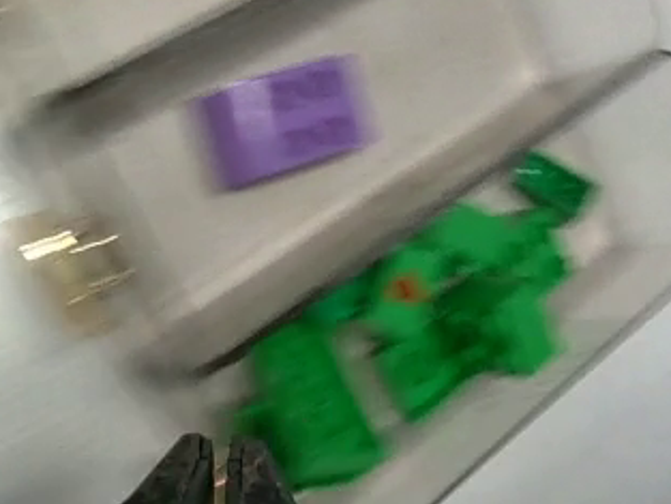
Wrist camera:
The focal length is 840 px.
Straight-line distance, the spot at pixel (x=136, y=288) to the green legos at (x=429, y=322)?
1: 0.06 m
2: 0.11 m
2
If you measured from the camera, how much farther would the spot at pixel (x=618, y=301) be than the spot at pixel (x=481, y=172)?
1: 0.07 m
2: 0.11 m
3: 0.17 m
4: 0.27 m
2
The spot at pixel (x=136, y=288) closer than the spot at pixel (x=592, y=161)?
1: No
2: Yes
2
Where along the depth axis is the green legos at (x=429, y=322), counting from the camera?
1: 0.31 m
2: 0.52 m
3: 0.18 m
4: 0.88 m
1
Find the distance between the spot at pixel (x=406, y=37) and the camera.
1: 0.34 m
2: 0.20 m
1
